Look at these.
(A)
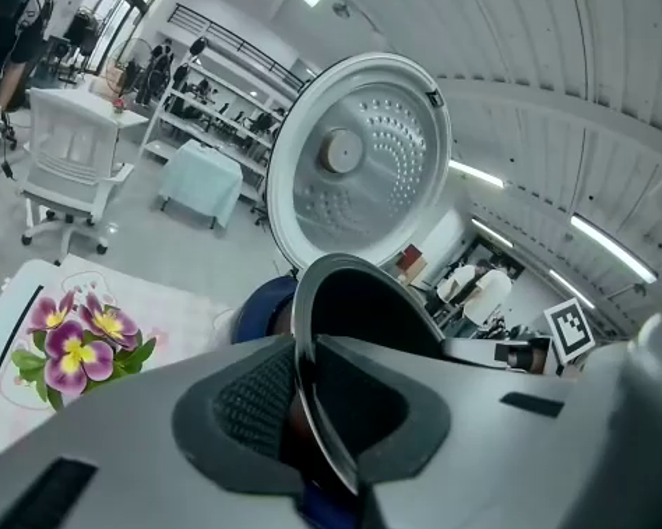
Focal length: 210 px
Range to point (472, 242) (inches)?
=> 185.6
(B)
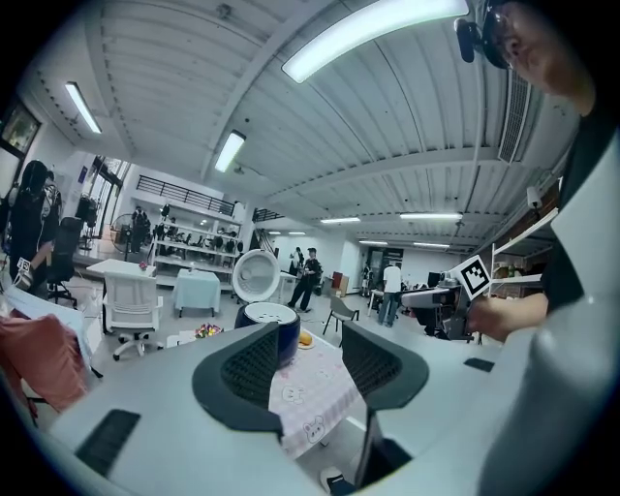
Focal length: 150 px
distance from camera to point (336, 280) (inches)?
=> 212.0
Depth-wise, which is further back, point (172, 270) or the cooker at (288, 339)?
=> point (172, 270)
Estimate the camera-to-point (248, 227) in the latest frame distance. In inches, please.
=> 156.6
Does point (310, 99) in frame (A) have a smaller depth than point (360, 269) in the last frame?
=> yes
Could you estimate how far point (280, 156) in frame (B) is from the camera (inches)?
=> 90.4
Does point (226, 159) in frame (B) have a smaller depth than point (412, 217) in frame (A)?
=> no
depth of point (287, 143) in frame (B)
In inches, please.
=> 76.6
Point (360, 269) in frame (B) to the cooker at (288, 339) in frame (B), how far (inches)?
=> 215.6
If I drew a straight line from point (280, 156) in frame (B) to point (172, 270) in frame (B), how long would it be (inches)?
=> 143.1
